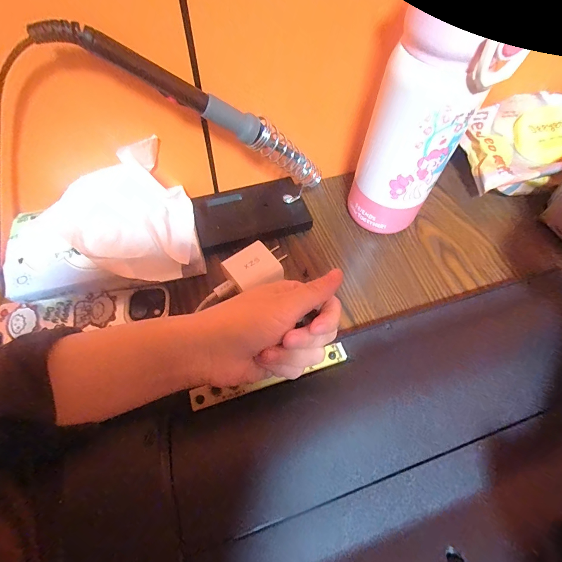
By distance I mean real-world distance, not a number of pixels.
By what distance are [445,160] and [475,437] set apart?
20.6 cm

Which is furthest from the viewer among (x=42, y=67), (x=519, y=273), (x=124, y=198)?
(x=519, y=273)

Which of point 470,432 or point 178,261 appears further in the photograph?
point 178,261

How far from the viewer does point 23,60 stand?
0.172m

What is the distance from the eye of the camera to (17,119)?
8.05 inches

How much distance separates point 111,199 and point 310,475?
0.782 ft

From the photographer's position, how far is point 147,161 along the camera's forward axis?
0.261 meters

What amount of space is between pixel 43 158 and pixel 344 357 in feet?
0.951

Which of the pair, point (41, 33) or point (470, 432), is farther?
point (470, 432)

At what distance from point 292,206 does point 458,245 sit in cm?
17.9

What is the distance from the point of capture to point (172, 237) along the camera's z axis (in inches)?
10.40

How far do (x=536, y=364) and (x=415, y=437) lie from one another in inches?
4.26

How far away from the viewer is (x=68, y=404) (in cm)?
17.6

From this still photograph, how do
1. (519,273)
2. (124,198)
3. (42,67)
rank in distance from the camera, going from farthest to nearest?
(519,273) → (124,198) → (42,67)

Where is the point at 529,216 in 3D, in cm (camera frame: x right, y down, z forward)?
(27.3, -7.1, 34.9)

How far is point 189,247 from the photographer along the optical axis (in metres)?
0.272

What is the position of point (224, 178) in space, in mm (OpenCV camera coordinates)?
(-57, -103, 320)

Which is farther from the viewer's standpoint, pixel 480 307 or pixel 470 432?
pixel 480 307

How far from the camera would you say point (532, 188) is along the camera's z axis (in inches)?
13.91

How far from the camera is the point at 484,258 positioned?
326 mm

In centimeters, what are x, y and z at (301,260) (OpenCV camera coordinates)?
(2.0, -2.1, 31.2)

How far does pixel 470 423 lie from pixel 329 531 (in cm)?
11.0

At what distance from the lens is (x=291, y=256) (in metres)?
0.313
